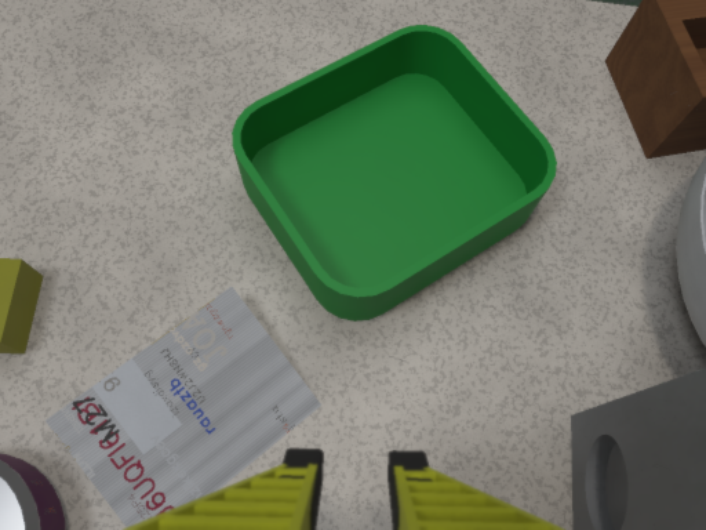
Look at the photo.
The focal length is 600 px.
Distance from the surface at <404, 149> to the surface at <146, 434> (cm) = 20.7
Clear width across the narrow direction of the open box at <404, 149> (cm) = 11.6
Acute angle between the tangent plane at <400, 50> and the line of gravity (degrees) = 0
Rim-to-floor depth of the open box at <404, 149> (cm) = 3.6
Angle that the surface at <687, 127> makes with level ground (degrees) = 90
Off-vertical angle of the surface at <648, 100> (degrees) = 0
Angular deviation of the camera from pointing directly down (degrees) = 21
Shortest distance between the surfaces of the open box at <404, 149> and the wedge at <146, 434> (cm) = 3.2
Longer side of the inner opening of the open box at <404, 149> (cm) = 13.4
